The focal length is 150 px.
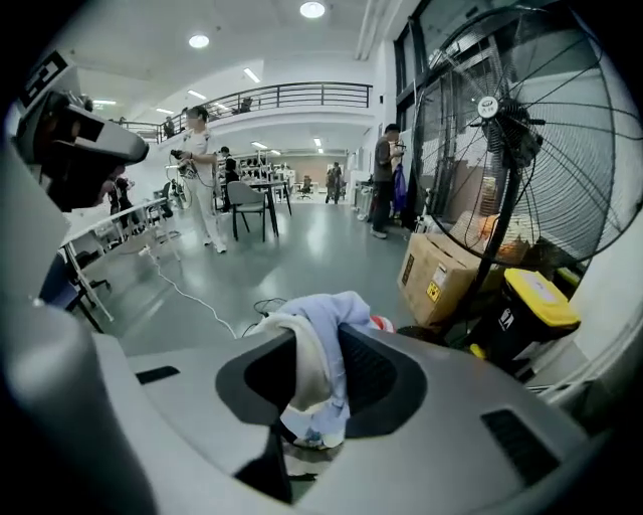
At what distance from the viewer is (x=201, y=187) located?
143.6 centimetres

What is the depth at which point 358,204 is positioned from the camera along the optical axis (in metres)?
3.69

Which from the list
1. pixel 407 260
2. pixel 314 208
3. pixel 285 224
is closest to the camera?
pixel 407 260

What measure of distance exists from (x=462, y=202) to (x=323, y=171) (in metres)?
4.80

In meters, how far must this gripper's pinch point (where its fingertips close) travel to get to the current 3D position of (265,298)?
1.12

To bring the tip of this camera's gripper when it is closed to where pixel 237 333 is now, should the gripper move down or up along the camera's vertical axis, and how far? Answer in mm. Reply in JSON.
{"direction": "down", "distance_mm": 453}

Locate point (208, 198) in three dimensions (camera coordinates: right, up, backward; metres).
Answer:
(-1.416, 0.653, -1.535)

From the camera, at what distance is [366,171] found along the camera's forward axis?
4.11 m

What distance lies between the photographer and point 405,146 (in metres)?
2.14

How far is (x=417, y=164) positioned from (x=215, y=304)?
10.864ft

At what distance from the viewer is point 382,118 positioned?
2723 mm

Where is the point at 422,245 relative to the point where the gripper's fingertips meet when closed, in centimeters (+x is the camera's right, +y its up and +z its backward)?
(63.7, 9.3, -77.3)

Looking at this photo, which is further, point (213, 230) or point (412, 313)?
point (213, 230)

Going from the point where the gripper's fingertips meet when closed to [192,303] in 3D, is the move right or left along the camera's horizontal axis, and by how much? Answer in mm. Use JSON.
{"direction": "left", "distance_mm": 1062}

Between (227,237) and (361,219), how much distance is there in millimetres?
2469

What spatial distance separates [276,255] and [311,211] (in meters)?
2.19

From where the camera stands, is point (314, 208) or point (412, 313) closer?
point (412, 313)

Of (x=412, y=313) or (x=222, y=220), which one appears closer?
(x=412, y=313)

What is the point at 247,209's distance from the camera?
71.06 inches

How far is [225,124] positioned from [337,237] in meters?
4.94

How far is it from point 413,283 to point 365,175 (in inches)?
144.07

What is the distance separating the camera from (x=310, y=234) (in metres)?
2.24

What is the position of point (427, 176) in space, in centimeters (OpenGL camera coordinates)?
(158.9, 116.7, -194.1)

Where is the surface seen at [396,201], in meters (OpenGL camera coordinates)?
(1.249, 0.878, -2.432)

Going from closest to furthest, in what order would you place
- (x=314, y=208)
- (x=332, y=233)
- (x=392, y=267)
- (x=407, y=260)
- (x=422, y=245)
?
(x=422, y=245) < (x=407, y=260) < (x=392, y=267) < (x=332, y=233) < (x=314, y=208)

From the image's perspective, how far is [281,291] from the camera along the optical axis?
117.2 centimetres

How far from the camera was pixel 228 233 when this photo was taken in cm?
226.0
